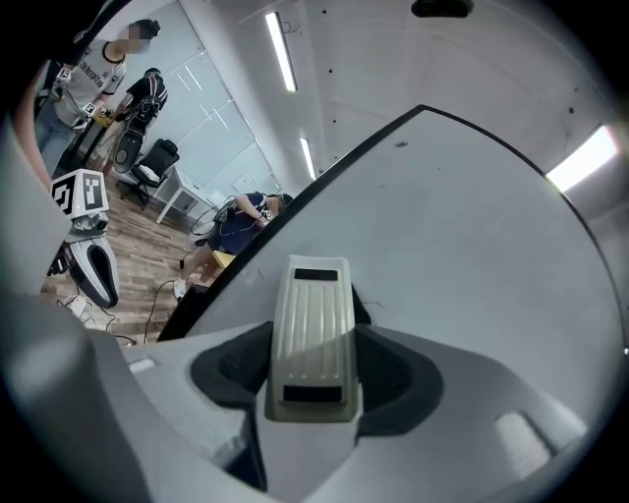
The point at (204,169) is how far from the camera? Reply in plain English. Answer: From where the picture was taken, the point at (204,169) is about 2768 millimeters away.
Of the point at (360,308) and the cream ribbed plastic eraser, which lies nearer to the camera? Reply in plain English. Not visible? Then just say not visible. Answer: Of the cream ribbed plastic eraser and the point at (360,308), the one nearer the lens is the cream ribbed plastic eraser.
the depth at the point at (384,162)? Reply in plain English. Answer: Judging by eye, the point at (384,162) is 183 millimeters from the camera.
